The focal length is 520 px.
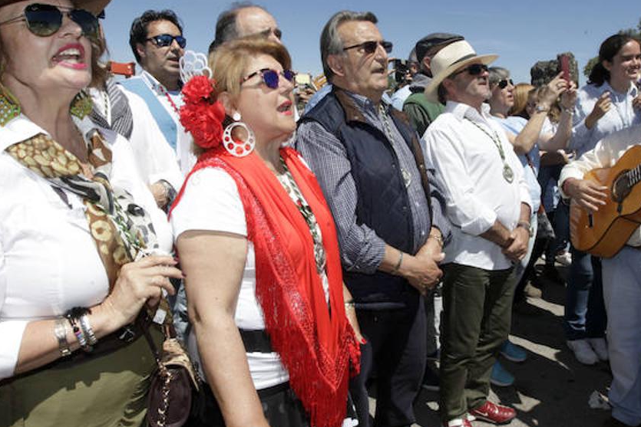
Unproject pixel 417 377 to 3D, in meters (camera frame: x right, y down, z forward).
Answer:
(0.58, 0.97, 3.09)

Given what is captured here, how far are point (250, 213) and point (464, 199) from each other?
1.77 metres

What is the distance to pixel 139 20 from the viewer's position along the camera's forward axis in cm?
410

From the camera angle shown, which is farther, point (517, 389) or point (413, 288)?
point (517, 389)

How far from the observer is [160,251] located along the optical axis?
174 centimetres

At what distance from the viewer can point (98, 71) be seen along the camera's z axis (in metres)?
1.96

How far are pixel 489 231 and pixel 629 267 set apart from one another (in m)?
0.96

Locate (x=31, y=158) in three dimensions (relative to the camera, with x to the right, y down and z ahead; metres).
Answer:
(-0.80, -0.16, 1.49)

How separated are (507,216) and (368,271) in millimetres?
1172

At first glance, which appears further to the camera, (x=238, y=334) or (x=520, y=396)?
(x=520, y=396)

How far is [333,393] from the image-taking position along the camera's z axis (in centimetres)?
190

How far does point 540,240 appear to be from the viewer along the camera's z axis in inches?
219

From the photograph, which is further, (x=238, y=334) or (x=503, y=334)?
(x=503, y=334)

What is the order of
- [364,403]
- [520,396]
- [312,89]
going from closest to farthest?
[364,403]
[520,396]
[312,89]

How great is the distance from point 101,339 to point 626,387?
10.7 ft

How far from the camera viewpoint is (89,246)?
150 centimetres

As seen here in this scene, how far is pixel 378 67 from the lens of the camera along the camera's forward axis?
2.76 metres

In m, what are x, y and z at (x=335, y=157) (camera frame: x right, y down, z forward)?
(0.08, -0.28, 2.55)

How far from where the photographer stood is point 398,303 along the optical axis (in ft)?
9.22

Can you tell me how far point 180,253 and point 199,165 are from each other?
320mm

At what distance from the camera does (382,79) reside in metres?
2.82

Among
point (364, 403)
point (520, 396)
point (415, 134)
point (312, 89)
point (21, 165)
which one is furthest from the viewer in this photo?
point (312, 89)

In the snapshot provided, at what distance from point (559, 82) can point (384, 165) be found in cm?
230
